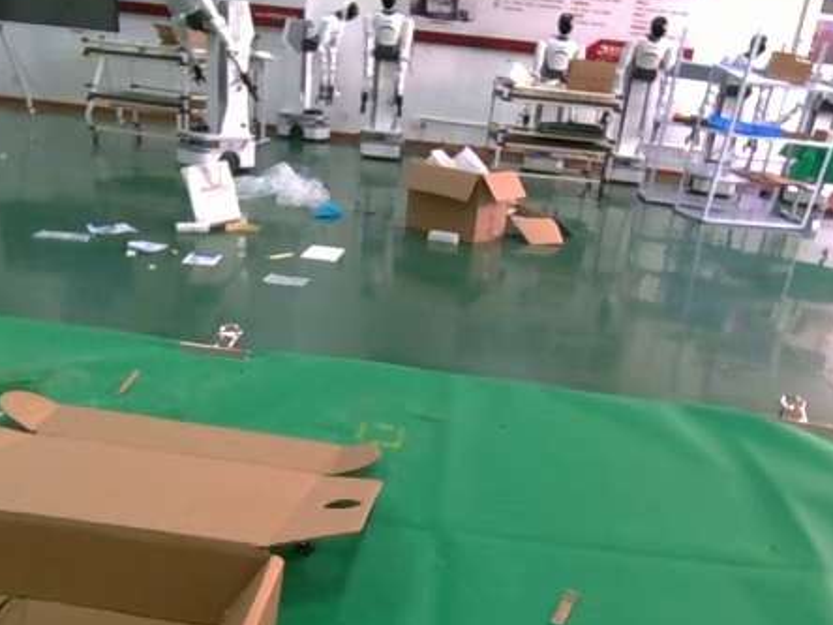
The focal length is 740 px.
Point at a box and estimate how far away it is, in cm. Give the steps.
Position in the image: (451, 199)
Edge pixels: (408, 198), (507, 209)
Apparent span = √((507 - 408)² + (209 - 198)²) = 100 px
Physical span ≈ 57.2 cm
Distance = focal length · physical span / apparent span = 740 · 57.2 / 100 = 423.3 cm
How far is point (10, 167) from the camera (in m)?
4.56
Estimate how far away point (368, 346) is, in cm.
279.6
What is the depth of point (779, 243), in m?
4.69
